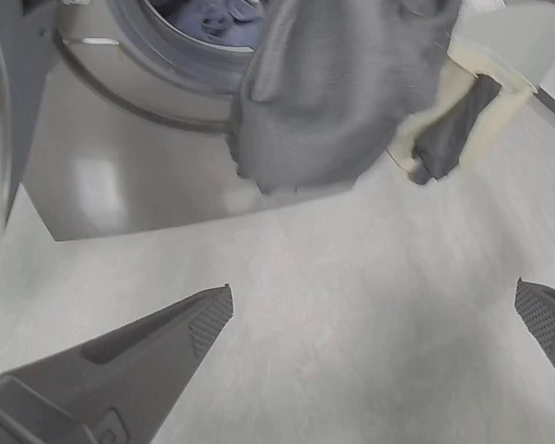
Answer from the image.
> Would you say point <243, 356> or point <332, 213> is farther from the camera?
point <332, 213>
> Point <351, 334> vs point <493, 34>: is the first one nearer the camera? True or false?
true
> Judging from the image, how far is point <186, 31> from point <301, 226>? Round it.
42 cm
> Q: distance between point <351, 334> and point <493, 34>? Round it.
143 cm
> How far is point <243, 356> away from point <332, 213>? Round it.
34 cm
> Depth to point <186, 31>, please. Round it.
36 cm
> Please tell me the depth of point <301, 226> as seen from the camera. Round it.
64 cm
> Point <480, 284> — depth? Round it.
64 cm
